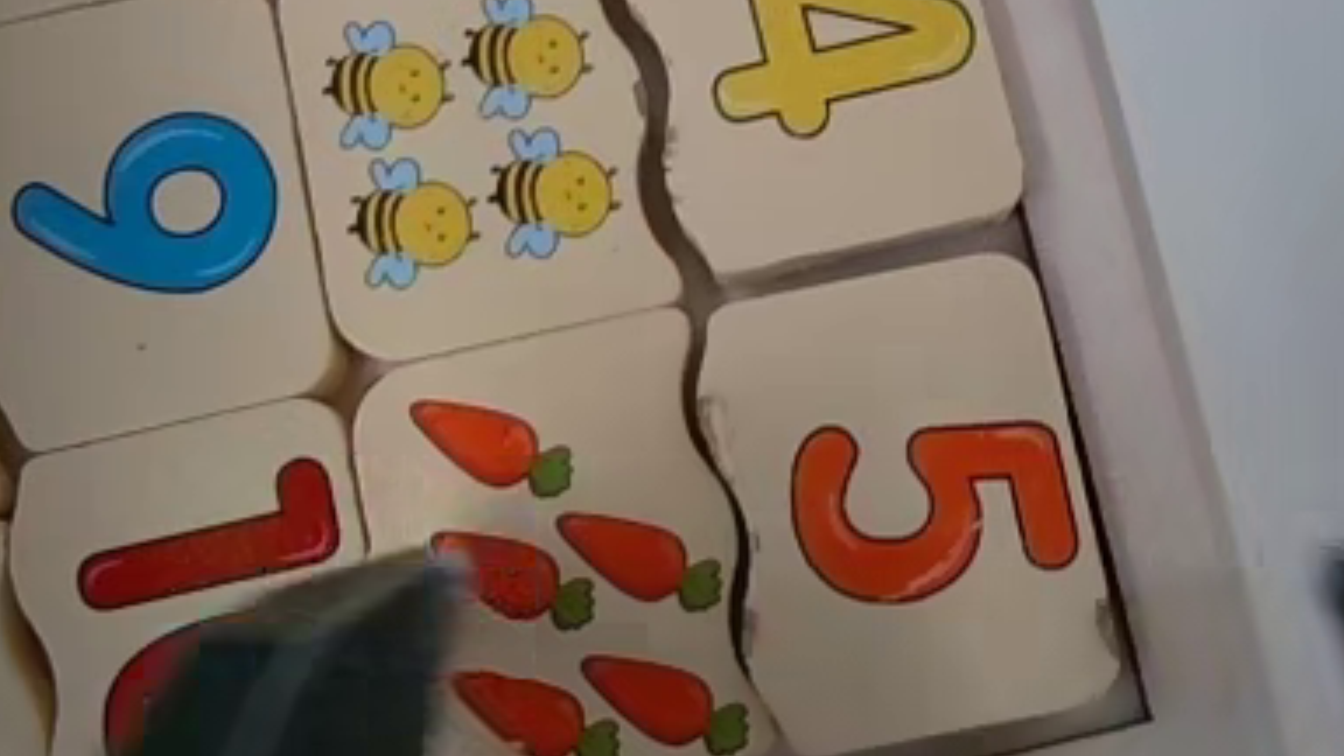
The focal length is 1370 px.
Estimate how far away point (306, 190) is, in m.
0.11
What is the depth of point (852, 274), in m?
0.11
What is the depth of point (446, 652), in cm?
10.4
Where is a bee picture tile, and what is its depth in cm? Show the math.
Position in the image: (467, 99)
Edges: (304, 164), (637, 96)
Span in pixels = sqrt((637 - 304)^2 + (164 - 96)^2) = 340 px
Physical span: about 2.7 cm
Distance = focal length * physical span / span in pixels = 1370 * 2.7 / 340 = 10.9 cm
